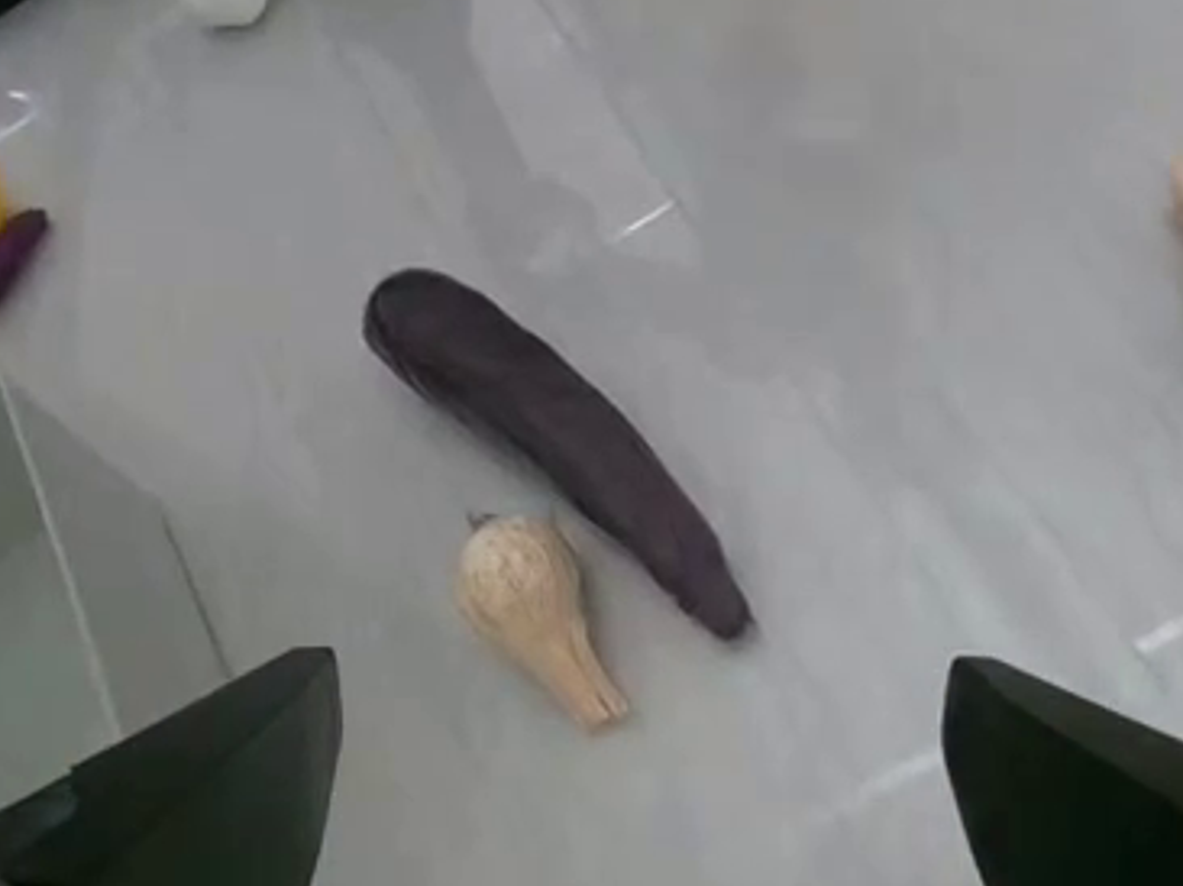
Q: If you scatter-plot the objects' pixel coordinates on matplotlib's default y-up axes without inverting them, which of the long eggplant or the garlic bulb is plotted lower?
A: The long eggplant
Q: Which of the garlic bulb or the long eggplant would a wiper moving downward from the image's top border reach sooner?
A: The long eggplant
